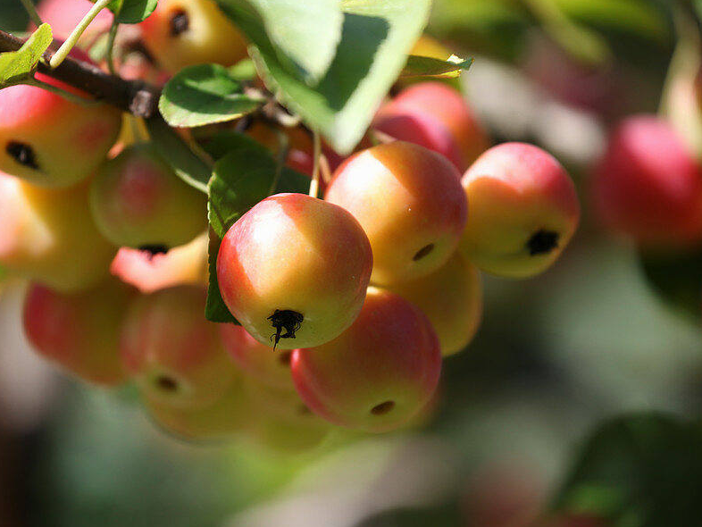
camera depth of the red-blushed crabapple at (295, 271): 22.7 cm
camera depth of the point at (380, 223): 24.4 cm
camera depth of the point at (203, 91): 25.7 cm
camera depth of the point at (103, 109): 26.5 cm
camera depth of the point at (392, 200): 24.1 cm
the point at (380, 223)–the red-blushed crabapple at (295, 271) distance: 2.5 cm
